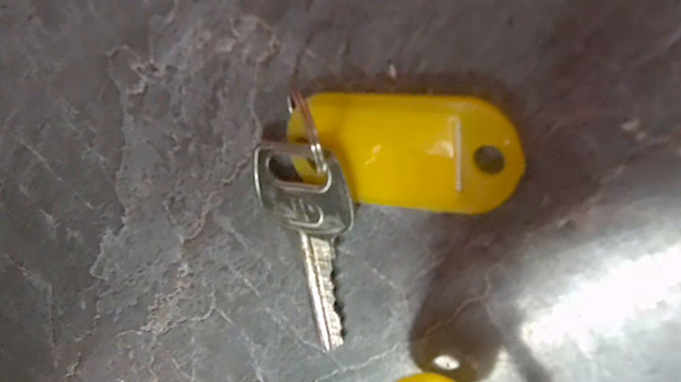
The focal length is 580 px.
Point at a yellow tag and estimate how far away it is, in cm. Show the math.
Position in the image: (426, 151)
Edges: (328, 150), (523, 156)
Apparent size = √((523 - 328)² + (156 - 150)²) = 195 px
Real size ≈ 3.9 cm
Distance from the camera = focal length × real size / apparent size = 580 × 3.9 / 195 = 11.6 cm
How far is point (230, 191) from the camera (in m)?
0.140
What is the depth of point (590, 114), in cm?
10.2
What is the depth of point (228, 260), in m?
0.150
